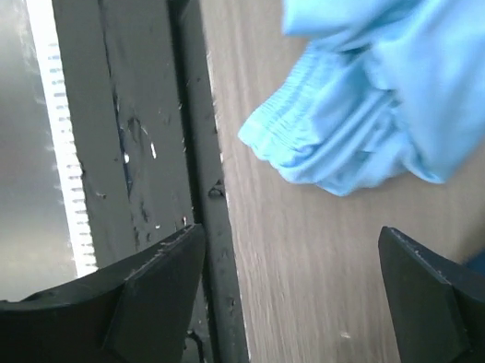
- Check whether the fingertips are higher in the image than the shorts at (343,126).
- No.
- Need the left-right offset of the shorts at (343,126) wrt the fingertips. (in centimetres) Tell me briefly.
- I'd say 3.8 cm to the right.
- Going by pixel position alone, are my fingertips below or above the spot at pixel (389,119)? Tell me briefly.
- The fingertips appear below the spot at pixel (389,119) in the picture.
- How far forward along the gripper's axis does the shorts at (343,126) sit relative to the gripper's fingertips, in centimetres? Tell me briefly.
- That'd be 13.4 cm.
